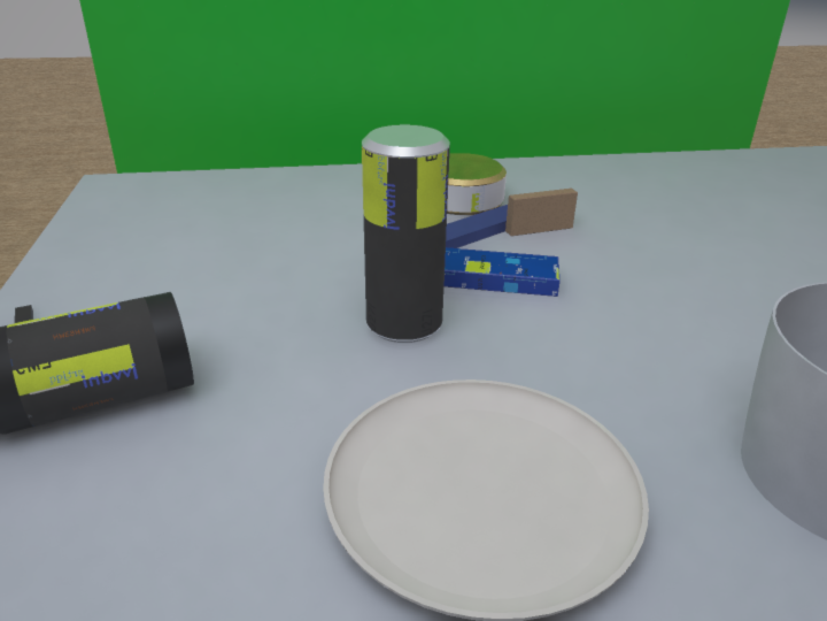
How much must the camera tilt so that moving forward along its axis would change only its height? 59°.
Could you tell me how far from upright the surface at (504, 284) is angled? 0°.
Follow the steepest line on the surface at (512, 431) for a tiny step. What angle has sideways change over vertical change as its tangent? 90°.
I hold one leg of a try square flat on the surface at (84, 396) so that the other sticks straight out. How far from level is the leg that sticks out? 8°.
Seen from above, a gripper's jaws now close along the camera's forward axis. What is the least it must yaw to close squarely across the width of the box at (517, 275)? 9°.
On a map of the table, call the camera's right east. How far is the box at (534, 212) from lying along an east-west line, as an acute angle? 18°.
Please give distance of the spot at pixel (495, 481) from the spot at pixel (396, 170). 18.1 cm.
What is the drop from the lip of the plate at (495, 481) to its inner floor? 1.0 cm.
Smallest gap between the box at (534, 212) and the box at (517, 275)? 6.2 cm.
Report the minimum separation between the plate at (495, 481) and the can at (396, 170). 5.9 cm.
